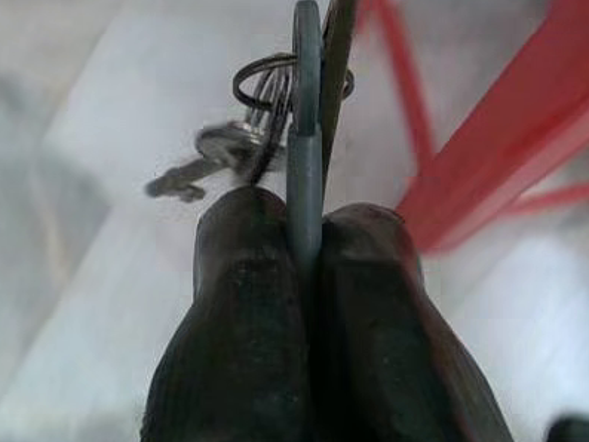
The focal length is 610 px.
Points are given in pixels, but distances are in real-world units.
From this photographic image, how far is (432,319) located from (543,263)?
0.699 metres

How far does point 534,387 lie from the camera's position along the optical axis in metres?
0.669

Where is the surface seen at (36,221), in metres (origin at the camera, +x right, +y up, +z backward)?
(-0.321, -0.001, -0.724)

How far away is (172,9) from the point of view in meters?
0.804

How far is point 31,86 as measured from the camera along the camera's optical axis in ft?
2.537

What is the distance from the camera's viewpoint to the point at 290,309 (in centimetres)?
6.6

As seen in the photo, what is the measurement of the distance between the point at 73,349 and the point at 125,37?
16.26 inches

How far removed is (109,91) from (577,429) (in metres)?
0.676

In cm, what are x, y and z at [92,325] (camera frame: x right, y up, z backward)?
(-23.7, -12.2, -68.9)

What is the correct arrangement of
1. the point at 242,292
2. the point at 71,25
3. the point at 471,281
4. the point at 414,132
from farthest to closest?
1. the point at 71,25
2. the point at 471,281
3. the point at 414,132
4. the point at 242,292

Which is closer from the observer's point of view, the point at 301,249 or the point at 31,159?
the point at 301,249

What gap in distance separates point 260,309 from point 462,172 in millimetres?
490

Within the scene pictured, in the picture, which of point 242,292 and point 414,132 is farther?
point 414,132

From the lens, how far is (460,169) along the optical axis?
0.529 metres

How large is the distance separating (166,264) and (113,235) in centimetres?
7.7

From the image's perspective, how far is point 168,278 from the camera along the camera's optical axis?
704 mm

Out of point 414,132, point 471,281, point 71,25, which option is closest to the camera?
point 414,132

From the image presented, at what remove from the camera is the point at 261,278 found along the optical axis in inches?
2.72

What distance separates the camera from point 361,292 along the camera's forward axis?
68mm

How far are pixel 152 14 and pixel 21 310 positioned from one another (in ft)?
1.395

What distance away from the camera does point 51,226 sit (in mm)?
722

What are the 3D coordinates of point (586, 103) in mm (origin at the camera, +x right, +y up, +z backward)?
(181, 74, -382)

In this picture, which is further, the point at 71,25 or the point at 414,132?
the point at 71,25
